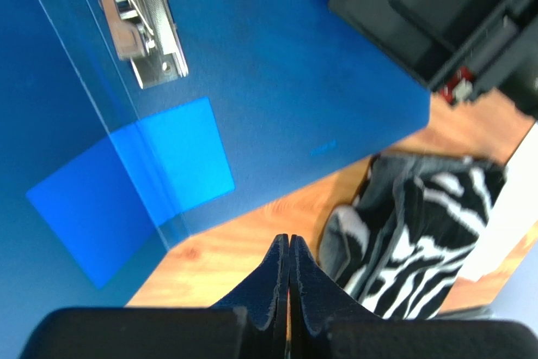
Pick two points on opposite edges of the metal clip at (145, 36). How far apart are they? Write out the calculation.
True size ≈ 3.3 cm
Opposite edges: (114, 47), (175, 27)
Size in pixels = √((175 - 114)² + (47 - 27)²) = 64 px
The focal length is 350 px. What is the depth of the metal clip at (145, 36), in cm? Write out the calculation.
Distance = focal length · true size / size in pixels = 350 · 3.3 / 64 = 18.0 cm
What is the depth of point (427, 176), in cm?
35.5
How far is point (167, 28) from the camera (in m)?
0.185
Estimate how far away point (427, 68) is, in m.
0.200
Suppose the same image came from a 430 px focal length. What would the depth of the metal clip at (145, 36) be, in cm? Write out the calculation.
Distance = focal length · true size / size in pixels = 430 · 3.3 / 64 = 22.2 cm
